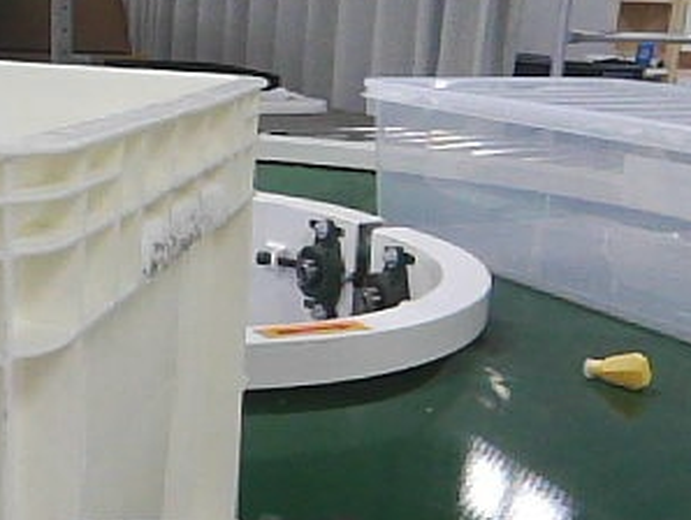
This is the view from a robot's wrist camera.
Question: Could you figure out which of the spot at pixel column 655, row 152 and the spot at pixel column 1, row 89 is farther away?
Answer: The spot at pixel column 655, row 152

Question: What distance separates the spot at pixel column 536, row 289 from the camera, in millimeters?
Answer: 1133 mm

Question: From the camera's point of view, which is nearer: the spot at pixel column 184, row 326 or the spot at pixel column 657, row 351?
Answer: The spot at pixel column 184, row 326

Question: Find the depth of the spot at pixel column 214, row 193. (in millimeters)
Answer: 443 mm

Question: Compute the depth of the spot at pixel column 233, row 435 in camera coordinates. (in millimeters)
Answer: 513 mm

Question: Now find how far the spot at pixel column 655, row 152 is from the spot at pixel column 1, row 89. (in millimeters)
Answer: 613 mm

